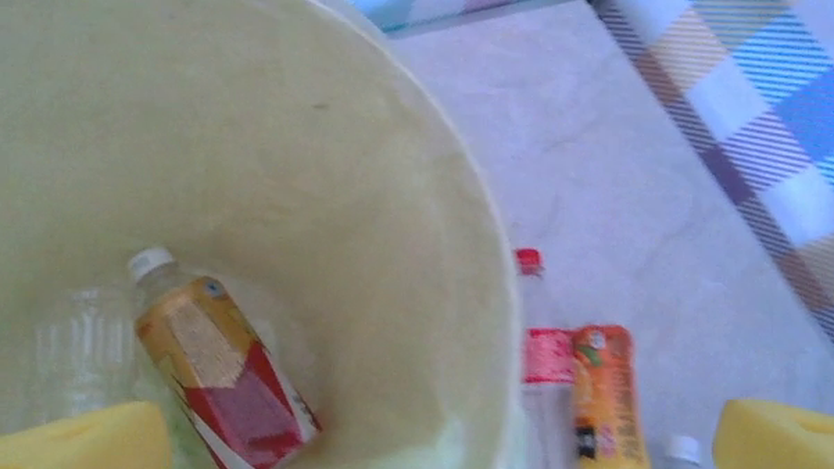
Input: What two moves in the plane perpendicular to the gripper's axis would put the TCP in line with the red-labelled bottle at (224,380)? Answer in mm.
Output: Left: 139 millimetres, down: 175 millimetres.
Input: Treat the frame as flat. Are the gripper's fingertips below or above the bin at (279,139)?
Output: Below.
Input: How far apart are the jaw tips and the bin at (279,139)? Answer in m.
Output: 0.213 metres.
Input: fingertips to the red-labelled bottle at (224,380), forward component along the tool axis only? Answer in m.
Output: 0.206 metres.
